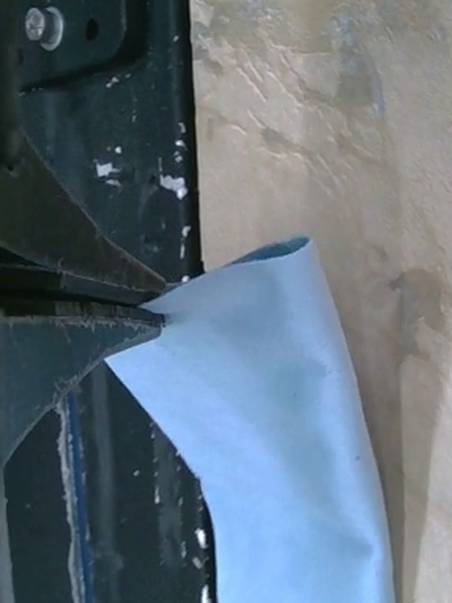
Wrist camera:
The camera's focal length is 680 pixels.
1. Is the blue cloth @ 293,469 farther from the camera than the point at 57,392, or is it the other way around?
The blue cloth @ 293,469.
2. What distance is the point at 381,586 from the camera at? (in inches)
About 6.5 in.
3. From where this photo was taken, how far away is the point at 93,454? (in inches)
About 9.6 in.
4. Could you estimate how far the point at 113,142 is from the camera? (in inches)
About 8.8 in.
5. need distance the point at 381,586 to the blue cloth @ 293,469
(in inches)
About 1.5 in.
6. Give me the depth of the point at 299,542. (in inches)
About 7.0 in.
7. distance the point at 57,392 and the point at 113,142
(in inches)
About 5.9 in.
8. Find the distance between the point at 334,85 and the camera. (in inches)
About 6.7 in.
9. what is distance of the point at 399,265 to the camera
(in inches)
About 6.4 in.
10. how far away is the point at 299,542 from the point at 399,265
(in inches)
About 3.1 in.
